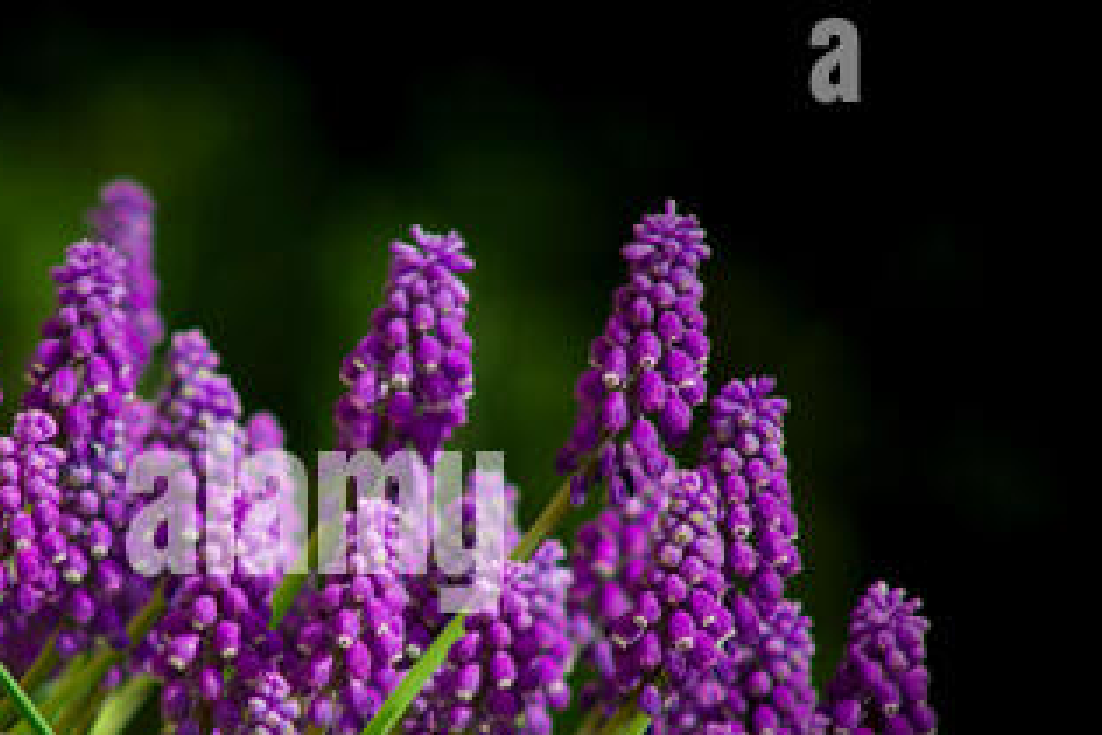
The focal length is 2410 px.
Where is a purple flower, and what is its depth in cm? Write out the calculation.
Position in the image: (645, 362)
Edge pixels: (610, 495), (683, 215)
Apparent size = √((683 − 610)² + (495 − 215)²) = 289 px
Actual size ≈ 5.0 cm
Distance from the camera = focal length × actual size / apparent size = 2410 × 5.0 / 289 = 41.7 cm
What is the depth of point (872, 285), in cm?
56.2
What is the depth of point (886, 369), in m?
0.570
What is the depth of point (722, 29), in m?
0.501
